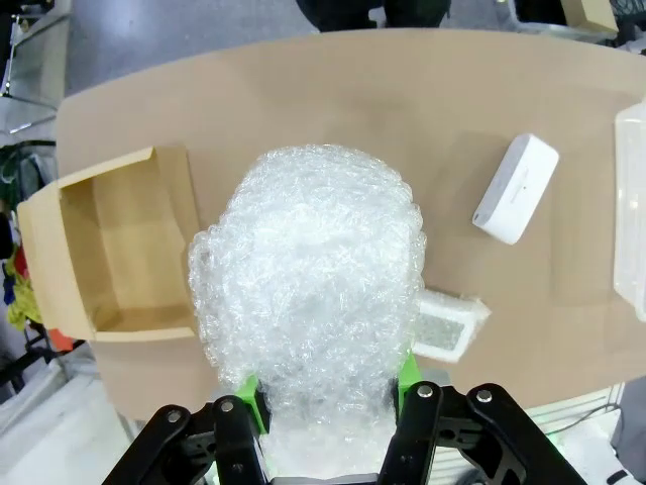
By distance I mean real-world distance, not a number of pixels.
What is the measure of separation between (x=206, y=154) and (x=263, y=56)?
0.16 m

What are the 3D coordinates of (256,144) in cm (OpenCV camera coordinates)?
(-9.4, -13.9, 47.5)

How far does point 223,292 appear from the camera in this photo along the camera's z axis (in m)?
0.12

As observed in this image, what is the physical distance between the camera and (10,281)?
1.30 meters

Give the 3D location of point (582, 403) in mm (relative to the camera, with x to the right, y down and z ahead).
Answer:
(612, 370, 668)

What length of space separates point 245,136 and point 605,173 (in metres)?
0.54

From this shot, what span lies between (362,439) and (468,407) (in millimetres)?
53

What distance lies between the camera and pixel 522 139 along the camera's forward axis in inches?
16.00

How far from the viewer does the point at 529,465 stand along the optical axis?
0.225 ft

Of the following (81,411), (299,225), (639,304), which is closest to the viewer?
(299,225)

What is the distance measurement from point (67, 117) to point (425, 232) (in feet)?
1.99

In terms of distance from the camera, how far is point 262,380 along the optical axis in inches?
4.88

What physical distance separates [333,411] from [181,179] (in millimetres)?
413

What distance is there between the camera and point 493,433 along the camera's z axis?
0.09m

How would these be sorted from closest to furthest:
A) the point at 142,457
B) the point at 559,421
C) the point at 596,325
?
the point at 142,457, the point at 596,325, the point at 559,421

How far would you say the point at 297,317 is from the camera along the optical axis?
0.12 meters

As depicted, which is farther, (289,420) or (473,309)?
(473,309)

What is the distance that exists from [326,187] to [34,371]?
2.37 meters

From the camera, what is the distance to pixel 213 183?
1.605 feet

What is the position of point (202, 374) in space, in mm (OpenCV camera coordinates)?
(-203, 206, 553)

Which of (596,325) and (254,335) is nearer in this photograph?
(254,335)

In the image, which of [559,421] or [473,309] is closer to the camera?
[473,309]

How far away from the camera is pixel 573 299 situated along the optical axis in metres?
0.48
